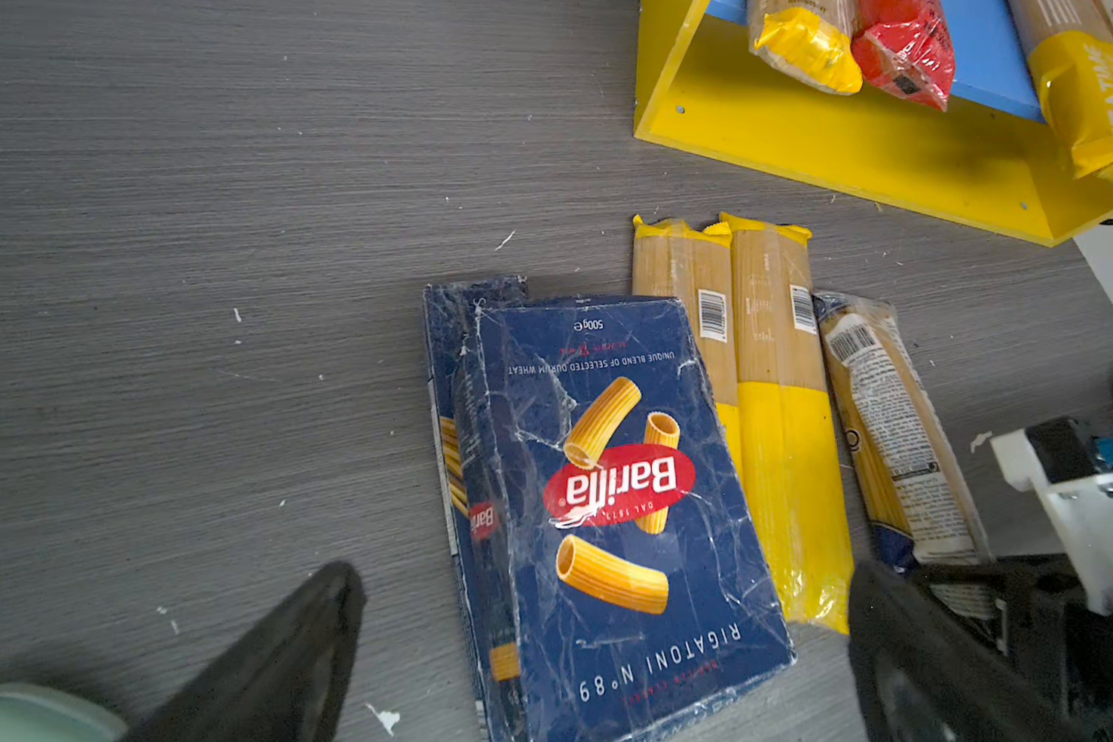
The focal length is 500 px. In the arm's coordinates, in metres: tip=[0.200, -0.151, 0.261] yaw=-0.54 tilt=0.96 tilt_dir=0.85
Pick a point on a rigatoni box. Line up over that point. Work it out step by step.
Rigatoni box: pixel (622, 484)
Spot straight below the gripper: (506, 587)
Gap right in the picture ≈ 0.060 m
Gap up in the picture ≈ 0.045 m
Picture right, in the arm's axes = (cos(yaw), sin(yaw)) = (cos(-0.54), sin(-0.54)) = (0.858, -0.514)
Picture up, in the arm's axes = (-sin(yaw), cos(yaw)) = (0.514, 0.858)
Move = gap right × picture right + gap up × picture up = 0.060 × (0.858, -0.514) + 0.045 × (0.514, 0.858) = (0.075, 0.008) m
New position = tip + move = (0.200, -0.151) + (0.075, 0.008) = (0.275, -0.143) m
Distance to move = √(0.075² + 0.008²) = 0.075 m
Lined up already (within 0.02 m)? 0.075 ≥ 0.02, so no
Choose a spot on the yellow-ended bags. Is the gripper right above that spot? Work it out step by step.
Yellow-ended bags: pixel (772, 421)
Spot straight below the gripper: (506, 587)
Gap right in the picture ≈ 0.199 m
Gap up in the picture ≈ 0.101 m
Picture right, in the arm's axes = (cos(yaw), sin(yaw)) = (cos(-0.54), sin(-0.54)) = (0.858, -0.514)
Picture up, in the arm's axes = (-sin(yaw), cos(yaw)) = (0.514, 0.858)
Move = gap right × picture right + gap up × picture up = 0.199 × (0.858, -0.514) + 0.101 × (0.514, 0.858) = (0.223, -0.016) m
New position = tip + move = (0.200, -0.151) + (0.223, -0.016) = (0.423, -0.167) m
Distance to move = √(0.223² + (-0.016)²) = 0.224 m
Lined up (within 0.02 m)? 0.224 ≥ 0.02, so no
